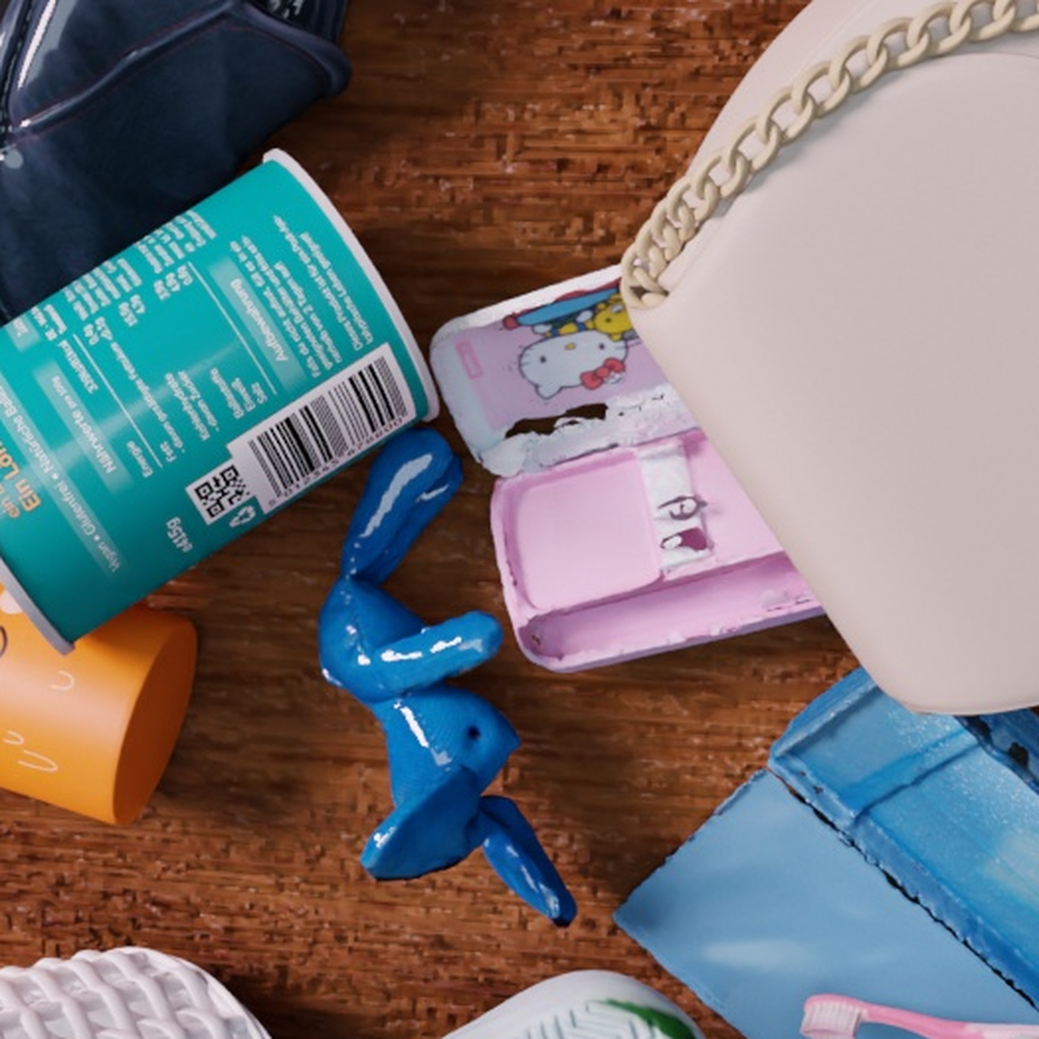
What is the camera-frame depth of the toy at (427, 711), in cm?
61.7
